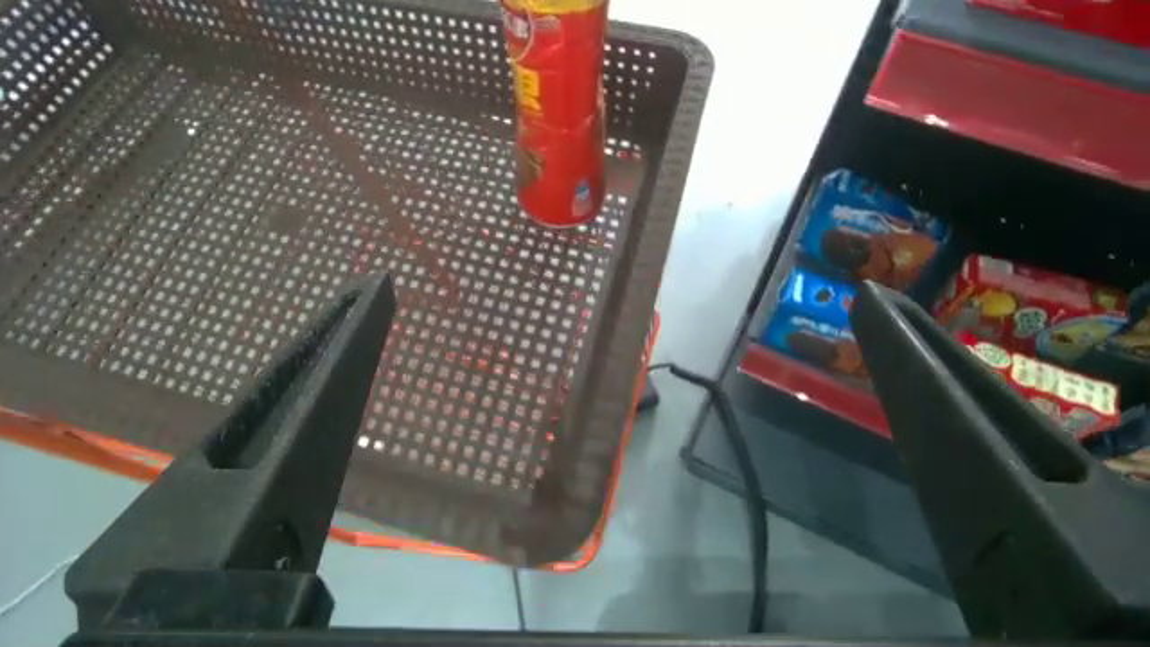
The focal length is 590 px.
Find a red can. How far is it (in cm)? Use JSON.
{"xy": [552, 27], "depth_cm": 26.4}
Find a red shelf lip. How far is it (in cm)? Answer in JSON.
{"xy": [1064, 117], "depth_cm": 30.9}
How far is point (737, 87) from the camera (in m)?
1.587
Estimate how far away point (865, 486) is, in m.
1.017
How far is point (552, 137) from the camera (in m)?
0.331
